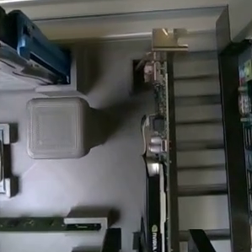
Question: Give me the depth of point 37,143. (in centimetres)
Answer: 15.6 cm

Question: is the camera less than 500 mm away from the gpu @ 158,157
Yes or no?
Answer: Yes

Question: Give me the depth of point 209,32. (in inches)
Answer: 11.5 in

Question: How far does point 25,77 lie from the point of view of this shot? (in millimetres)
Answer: 222 mm

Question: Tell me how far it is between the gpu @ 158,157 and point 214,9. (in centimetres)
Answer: 15.6 cm

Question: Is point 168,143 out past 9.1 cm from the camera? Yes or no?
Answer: Yes

